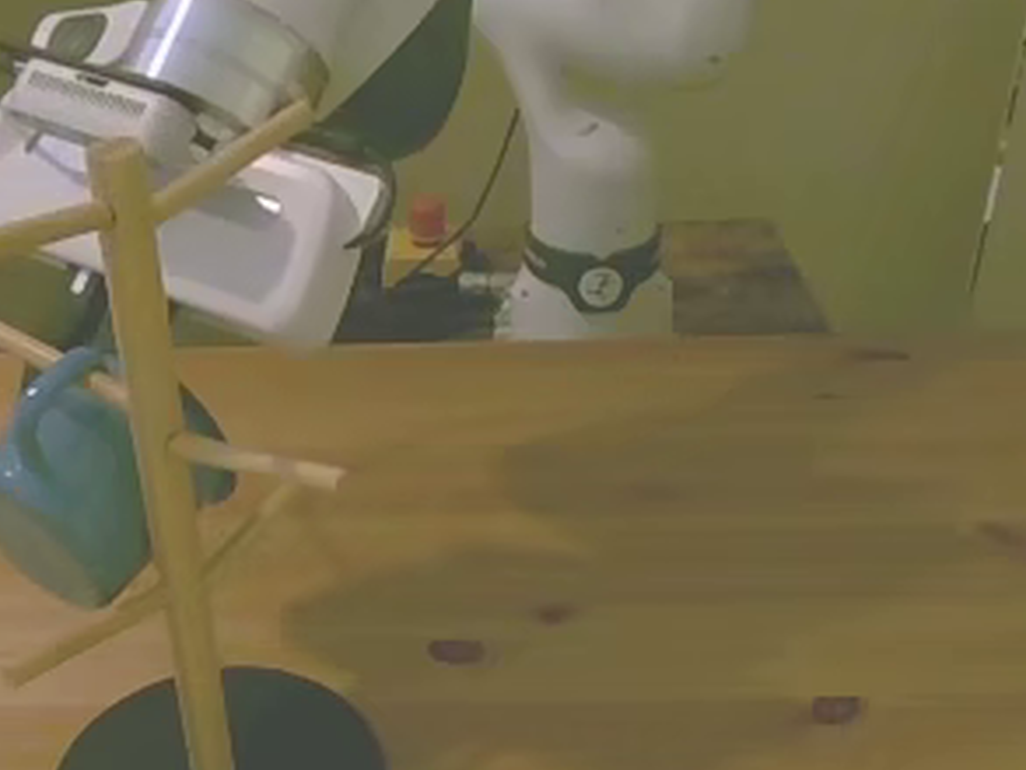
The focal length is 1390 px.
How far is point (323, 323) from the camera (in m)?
0.580
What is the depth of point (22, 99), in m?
0.636
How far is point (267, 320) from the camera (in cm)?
56.9
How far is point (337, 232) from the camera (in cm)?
57.2
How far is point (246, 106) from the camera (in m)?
0.590
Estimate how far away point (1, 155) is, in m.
0.636
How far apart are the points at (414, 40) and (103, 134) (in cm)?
17.3
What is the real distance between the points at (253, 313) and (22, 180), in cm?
14.1
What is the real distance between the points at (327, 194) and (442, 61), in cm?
17.0
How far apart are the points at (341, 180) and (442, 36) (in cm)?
17.2
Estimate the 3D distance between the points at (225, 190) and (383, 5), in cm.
16.7
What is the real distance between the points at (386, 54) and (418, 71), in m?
0.018
